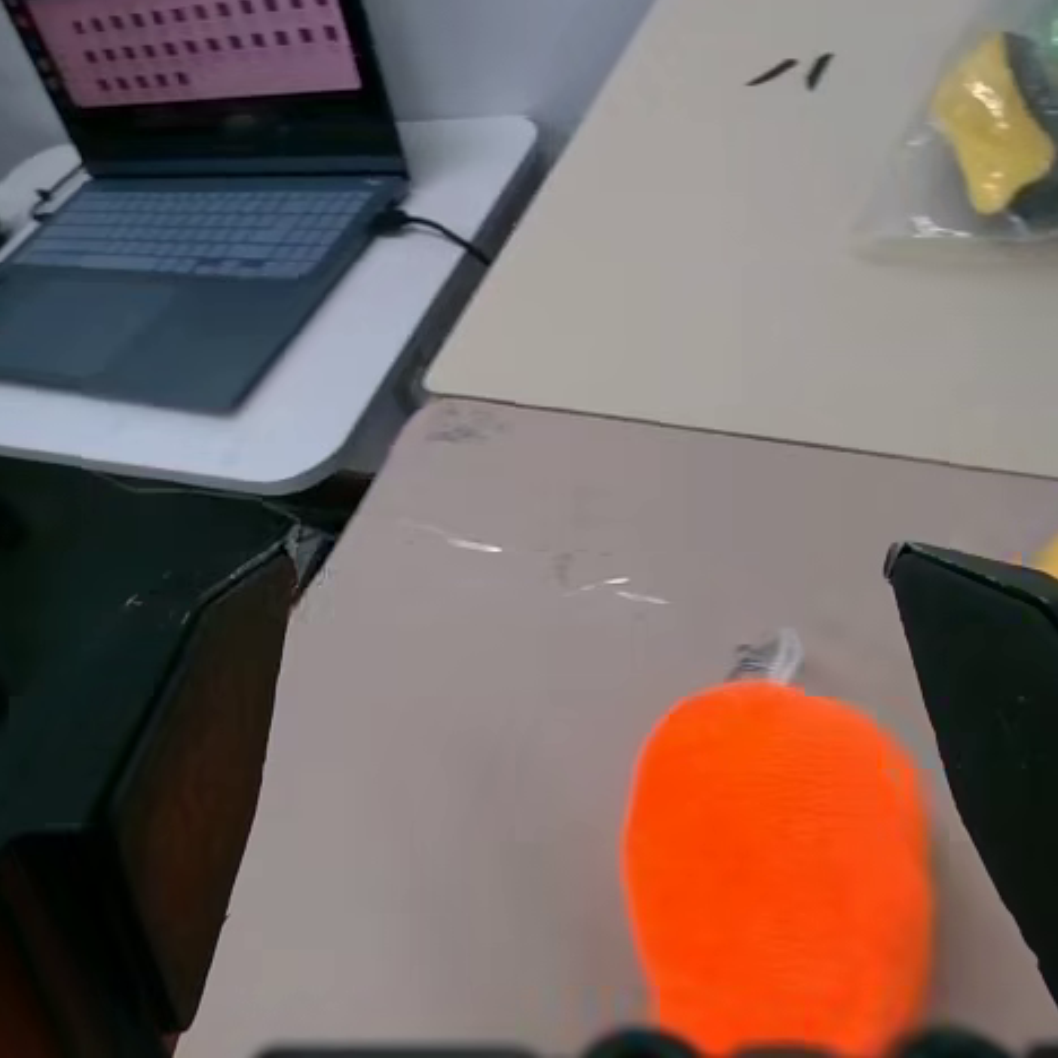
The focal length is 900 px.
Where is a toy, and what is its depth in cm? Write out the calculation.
Pixel: (776, 896)
Edge pixels: (625, 869), (928, 869)
Apparent size = 928 - 625 = 303 px
Physical size ≈ 6.5 cm
Depth = focal length × physical size / apparent size = 900 × 6.5 / 303 = 19.3 cm
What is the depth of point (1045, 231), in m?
0.333
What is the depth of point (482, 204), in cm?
66.9
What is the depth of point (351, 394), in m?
0.572
